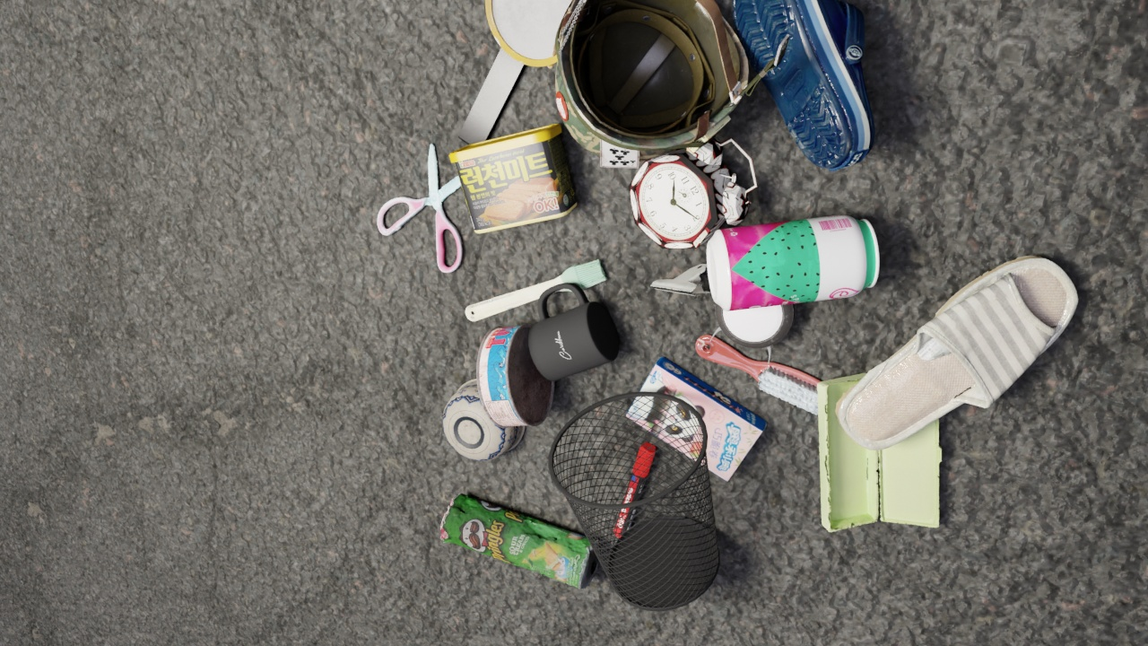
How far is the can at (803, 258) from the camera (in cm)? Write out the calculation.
Edge pixels: (707, 272), (878, 252)
True span parallel to the image plane ≈ 18.4 cm
Span in the image = sqrt((878 - 707)^2 + (272 - 252)^2) = 172 px
Focal length ≈ 820 px
Distance from the camera = focal length * true span / span in the image = 820 * 18.4 / 172 = 87.7 cm
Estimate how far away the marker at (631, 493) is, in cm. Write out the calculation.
Edge pixels: (650, 442), (618, 539)
True span parallel to the image plane ≈ 13.5 cm
Span in the image = sqrt((650 - 618)^2 + (539 - 442)^2) = 102 px
Distance from the camera = focal length * true span / span in the image = 820 * 13.5 / 102 = 108.5 cm
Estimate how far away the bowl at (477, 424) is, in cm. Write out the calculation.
Edge pixels: (452, 394), (509, 451)
True span parallel to the image plane ≈ 11.0 cm
Span in the image = sqrt((509 - 452)^2 + (451 - 394)^2) = 81 px
Distance from the camera = focal length * true span / span in the image = 820 * 11.0 / 81 = 111.4 cm
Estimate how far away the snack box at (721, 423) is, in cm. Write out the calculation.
Edge pixels: (643, 382), (748, 452)
True span parallel to the image plane ≈ 15.7 cm
Span in the image = sqrt((748 - 643)^2 + (452 - 382)^2) = 126 px
Distance from the camera = focal length * true span / span in the image = 820 * 15.7 / 126 = 102.2 cm
